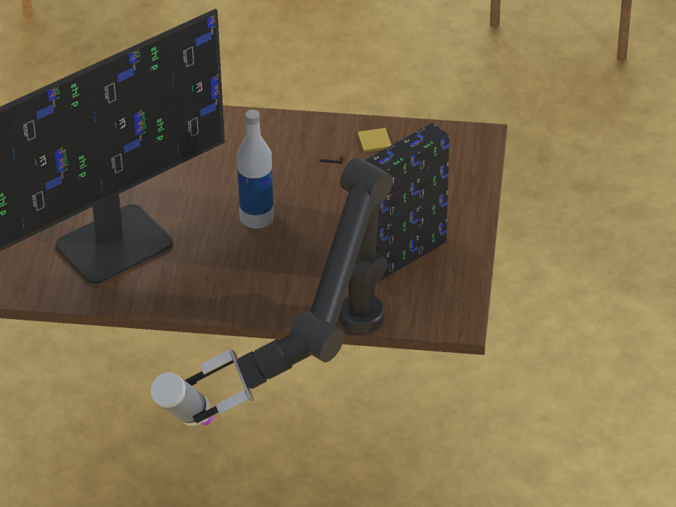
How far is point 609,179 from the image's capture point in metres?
6.605

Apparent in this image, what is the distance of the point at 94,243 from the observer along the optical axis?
5497 mm

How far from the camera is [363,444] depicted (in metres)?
5.935

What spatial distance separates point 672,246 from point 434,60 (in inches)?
37.81

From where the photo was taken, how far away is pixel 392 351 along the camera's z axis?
615.7 centimetres

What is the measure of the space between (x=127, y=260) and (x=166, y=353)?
74.0cm

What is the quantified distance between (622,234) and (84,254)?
162.0 centimetres

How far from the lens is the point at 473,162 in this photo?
5.694m

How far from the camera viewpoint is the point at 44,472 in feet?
19.300

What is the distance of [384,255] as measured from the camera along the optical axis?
5377mm

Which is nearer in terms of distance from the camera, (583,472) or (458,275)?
(458,275)

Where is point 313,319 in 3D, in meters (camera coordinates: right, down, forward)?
(-0.049, 0.128, 4.859)

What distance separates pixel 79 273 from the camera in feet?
17.849

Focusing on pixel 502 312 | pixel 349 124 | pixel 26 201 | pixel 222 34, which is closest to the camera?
pixel 26 201

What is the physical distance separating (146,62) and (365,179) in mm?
557

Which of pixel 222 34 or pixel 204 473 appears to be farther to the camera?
pixel 222 34

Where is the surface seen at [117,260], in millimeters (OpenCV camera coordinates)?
(-483, 16, 5457)
